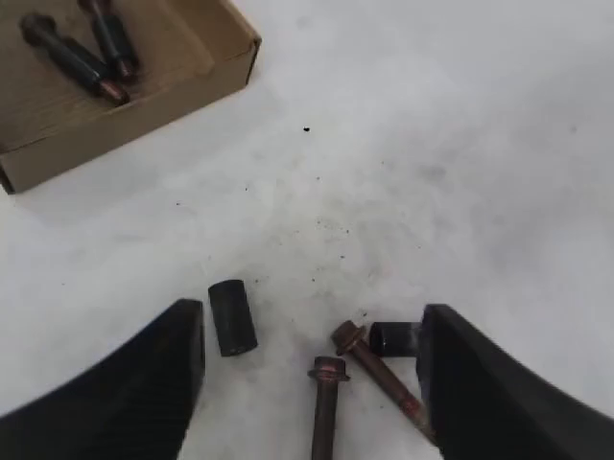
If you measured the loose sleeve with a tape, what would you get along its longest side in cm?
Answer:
about 3.5 cm
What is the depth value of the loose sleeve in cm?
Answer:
about 22.4 cm
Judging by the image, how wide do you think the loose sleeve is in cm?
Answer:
about 1.8 cm
